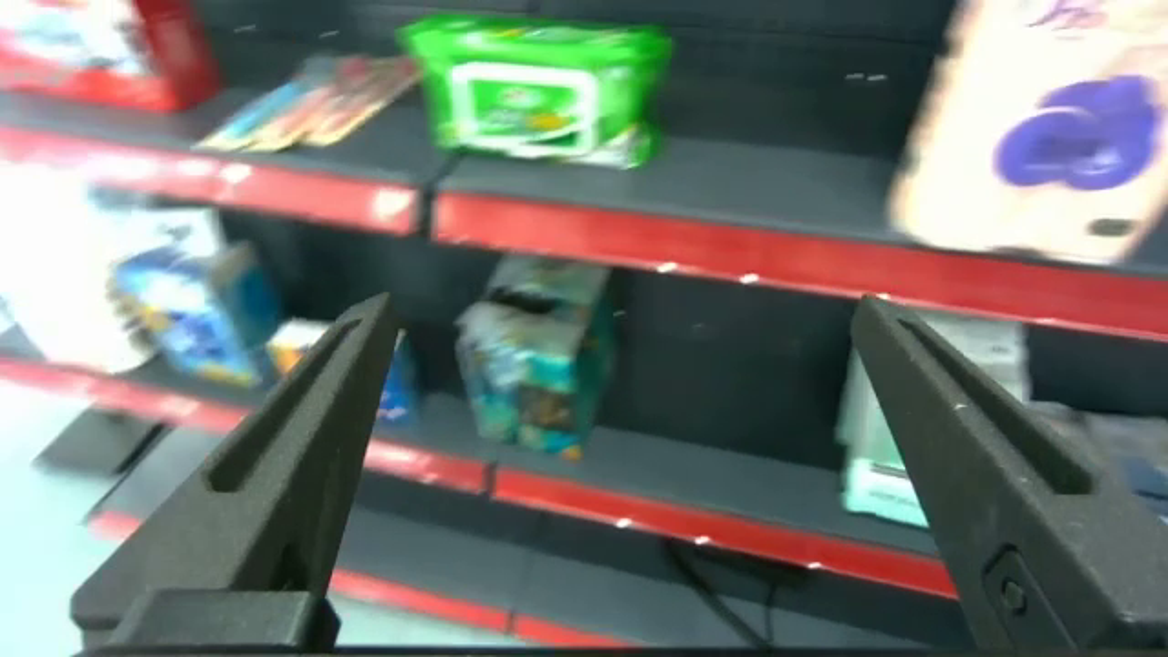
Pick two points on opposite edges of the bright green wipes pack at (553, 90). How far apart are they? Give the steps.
True size: about 18.3 cm
Edge pixels: (424, 81), (646, 98)
Size in the image = sqrt((646 - 424)^2 + (98 - 81)^2) = 223 px
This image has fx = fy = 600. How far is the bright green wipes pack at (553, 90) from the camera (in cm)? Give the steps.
Distance = focal length * true size / size in the image = 600 * 18.3 / 223 = 49.2 cm
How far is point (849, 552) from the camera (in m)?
0.690
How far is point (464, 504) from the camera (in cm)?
108.1
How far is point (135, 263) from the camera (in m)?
0.729
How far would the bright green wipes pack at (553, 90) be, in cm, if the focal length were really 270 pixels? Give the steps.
Distance = focal length * true size / size in the image = 270 * 18.3 / 223 = 22.2 cm
